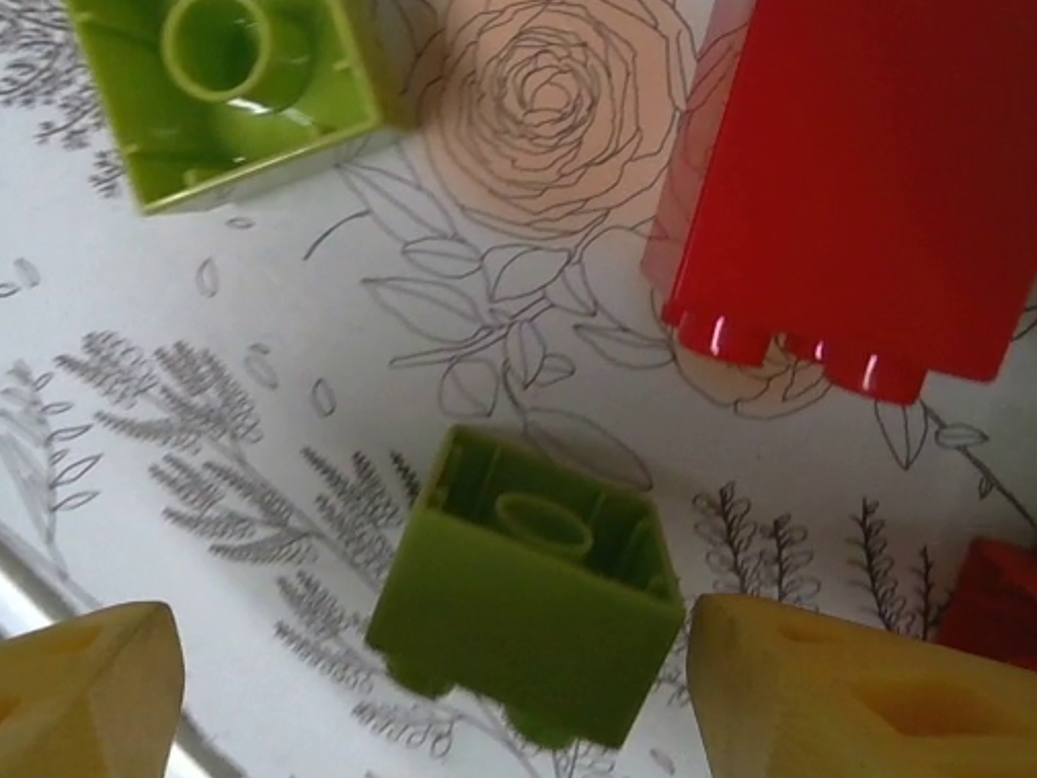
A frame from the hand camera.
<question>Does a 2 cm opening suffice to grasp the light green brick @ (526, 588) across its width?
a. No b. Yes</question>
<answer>a</answer>
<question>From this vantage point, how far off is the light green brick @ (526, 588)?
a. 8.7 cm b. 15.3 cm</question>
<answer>a</answer>
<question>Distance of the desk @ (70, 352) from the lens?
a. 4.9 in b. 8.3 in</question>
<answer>a</answer>
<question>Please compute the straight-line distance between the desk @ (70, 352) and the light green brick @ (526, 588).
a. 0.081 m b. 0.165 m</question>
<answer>a</answer>
